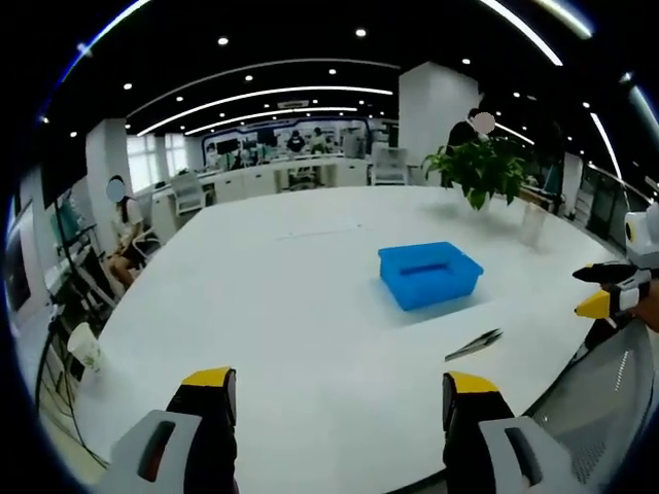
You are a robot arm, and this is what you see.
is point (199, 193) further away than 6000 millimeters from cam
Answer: no
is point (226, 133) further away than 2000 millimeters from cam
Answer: yes
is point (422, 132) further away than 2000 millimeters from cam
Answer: yes
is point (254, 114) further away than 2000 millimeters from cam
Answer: yes
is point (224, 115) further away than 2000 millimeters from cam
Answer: yes
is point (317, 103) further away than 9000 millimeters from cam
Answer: no
